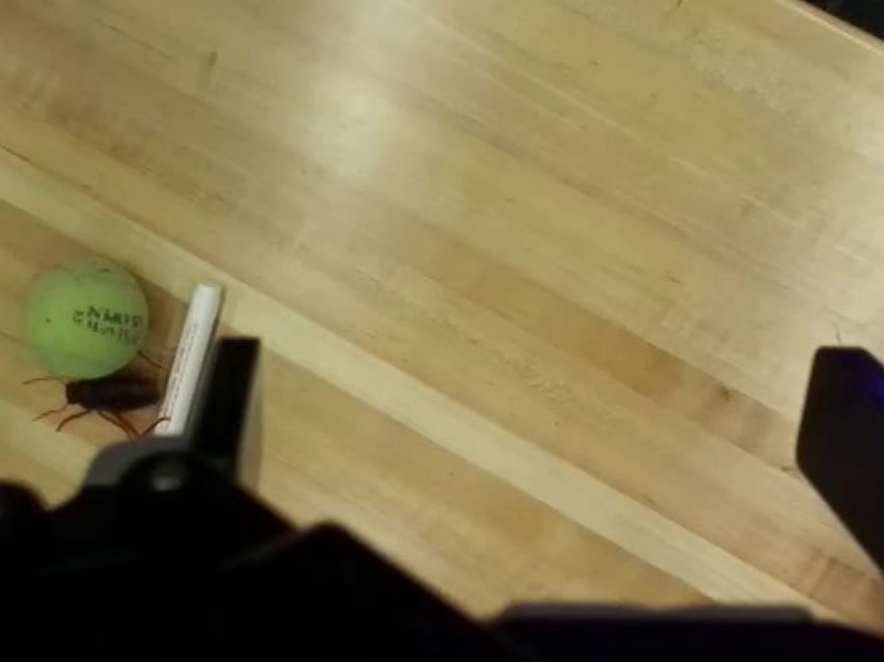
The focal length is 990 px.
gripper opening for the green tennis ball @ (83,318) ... 6.2 centimetres
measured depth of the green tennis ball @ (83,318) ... 49.6 centimetres
